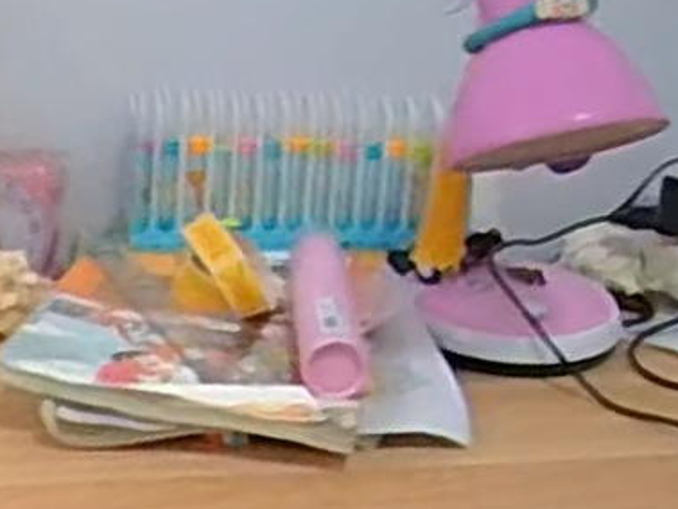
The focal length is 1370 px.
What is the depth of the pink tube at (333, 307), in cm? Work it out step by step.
Edges: (314, 233), (339, 401)
Physical size ≈ 9.6 cm
Size in the image = √((339 − 314)² + (401 − 233)²) = 170 px
Distance from the camera = focal length × physical size ÷ size in the image = 1370 × 9.6 ÷ 170 = 77.4 cm
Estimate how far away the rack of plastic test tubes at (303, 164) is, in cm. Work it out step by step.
Edges: (125, 170), (429, 176)
Physical size ≈ 19.8 cm
Size in the image = √((429 − 125)² + (176 − 170)²) = 304 px
Distance from the camera = focal length × physical size ÷ size in the image = 1370 × 19.8 ÷ 304 = 89.2 cm
